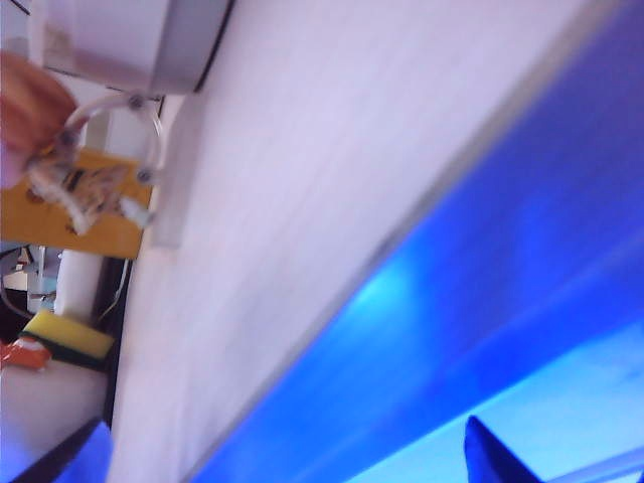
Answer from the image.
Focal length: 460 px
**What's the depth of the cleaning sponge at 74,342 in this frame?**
39.8cm.

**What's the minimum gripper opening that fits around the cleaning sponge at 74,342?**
3.6cm.

